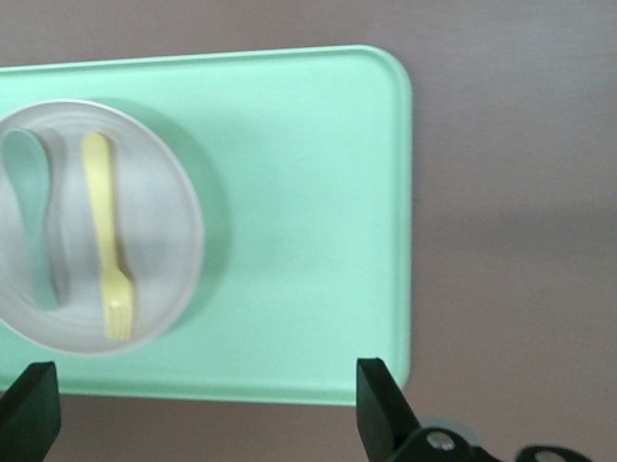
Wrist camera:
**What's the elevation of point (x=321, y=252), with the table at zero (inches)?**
0.0 in.

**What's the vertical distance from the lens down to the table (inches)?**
14.4 in.

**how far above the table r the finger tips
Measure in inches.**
8.6 in.

